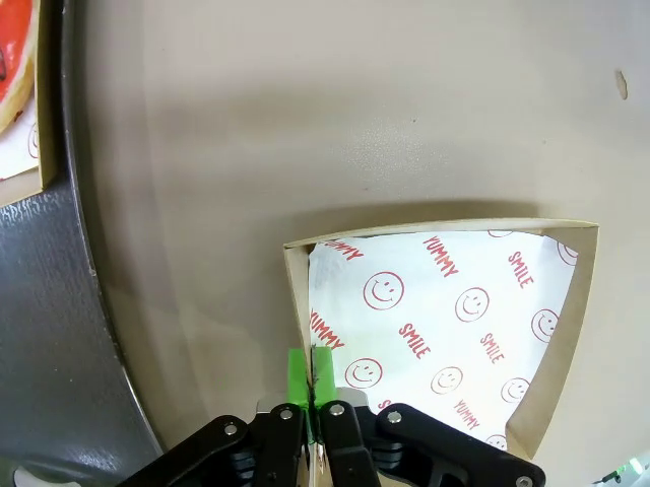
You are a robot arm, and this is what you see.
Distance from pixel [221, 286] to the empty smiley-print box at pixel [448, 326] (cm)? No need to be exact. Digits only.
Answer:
11
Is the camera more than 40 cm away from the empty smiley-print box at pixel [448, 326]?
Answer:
No.
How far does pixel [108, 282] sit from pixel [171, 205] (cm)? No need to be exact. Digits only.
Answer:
5
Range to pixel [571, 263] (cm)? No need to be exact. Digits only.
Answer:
15
